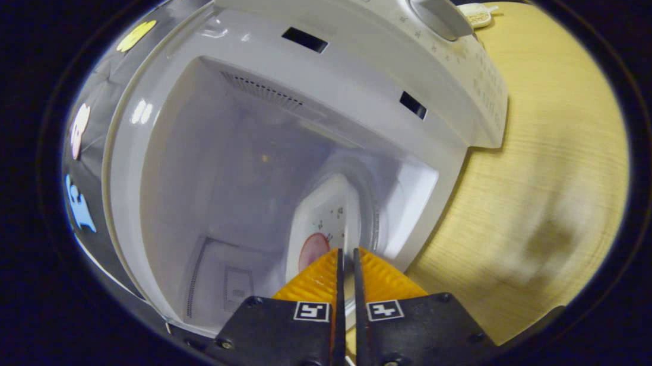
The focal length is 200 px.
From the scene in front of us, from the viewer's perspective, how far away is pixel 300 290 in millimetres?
86

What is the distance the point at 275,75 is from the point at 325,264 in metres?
0.130

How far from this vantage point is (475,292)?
8.5cm

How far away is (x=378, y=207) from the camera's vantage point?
0.512 ft

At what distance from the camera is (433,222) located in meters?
0.139

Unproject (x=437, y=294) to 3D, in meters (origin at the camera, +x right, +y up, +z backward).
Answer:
(0.050, -0.060, -0.062)

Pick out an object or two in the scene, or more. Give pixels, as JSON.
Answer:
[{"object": "plate", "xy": [326, 219]}, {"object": "red food", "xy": [313, 250]}]

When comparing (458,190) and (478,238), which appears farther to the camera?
(458,190)

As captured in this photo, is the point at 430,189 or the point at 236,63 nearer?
the point at 236,63

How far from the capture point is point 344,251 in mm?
135

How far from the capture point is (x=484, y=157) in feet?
0.401

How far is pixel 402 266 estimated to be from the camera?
5.62 inches

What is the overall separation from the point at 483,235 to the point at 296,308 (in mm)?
141

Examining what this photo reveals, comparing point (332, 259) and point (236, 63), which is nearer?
point (236, 63)

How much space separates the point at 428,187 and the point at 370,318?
0.363 ft

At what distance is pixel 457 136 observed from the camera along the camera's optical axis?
0.122 m

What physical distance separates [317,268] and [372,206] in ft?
0.251

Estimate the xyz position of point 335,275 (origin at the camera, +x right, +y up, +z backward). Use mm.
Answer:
(5, -63, -102)
